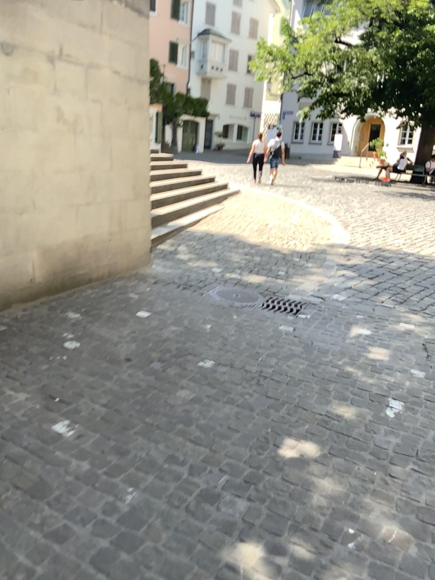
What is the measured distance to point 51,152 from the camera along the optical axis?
4.18 m

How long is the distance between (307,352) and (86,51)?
3.06m

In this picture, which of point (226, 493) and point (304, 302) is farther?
point (304, 302)

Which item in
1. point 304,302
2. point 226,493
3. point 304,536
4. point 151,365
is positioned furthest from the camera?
point 304,302

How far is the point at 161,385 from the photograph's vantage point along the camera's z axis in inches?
120

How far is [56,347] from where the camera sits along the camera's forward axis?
3.40m

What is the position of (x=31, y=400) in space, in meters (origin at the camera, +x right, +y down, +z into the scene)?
(-0.95, 0.56, 2.73)

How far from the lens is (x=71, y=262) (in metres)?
4.58

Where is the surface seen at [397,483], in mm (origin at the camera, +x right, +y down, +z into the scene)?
(798, 858, 2372)

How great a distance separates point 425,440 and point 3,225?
3078 millimetres

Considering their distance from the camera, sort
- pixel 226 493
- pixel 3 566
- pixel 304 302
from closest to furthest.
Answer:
1. pixel 3 566
2. pixel 226 493
3. pixel 304 302

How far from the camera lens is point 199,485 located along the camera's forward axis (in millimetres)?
2222

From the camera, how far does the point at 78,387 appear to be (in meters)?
2.91

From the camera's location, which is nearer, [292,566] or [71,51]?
[292,566]

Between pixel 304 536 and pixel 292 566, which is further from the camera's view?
pixel 304 536

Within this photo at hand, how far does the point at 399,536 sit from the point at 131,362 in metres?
1.82

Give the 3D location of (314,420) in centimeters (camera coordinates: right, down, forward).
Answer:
(52, 69, 284)

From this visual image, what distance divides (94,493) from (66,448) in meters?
0.33

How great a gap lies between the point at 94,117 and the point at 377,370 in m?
3.17

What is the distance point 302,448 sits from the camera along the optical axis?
2.57 metres

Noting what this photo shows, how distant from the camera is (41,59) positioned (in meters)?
3.93

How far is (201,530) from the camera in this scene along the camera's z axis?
198cm

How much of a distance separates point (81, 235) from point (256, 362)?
2081mm
